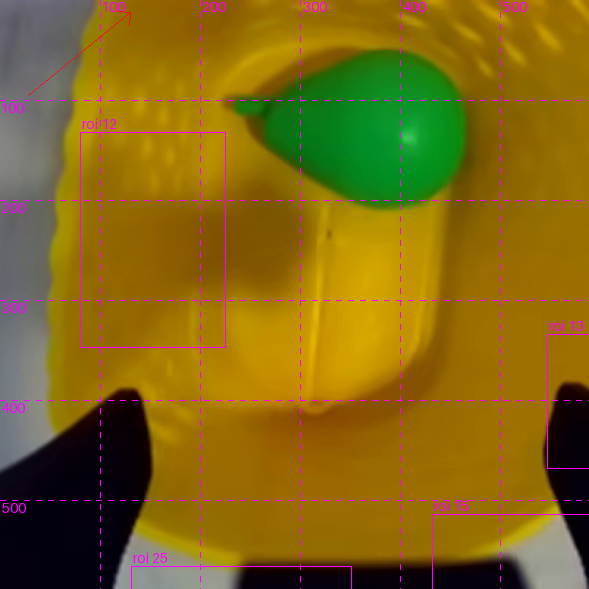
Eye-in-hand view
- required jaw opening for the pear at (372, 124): 7.4 cm
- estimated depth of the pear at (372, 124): 21.6 cm
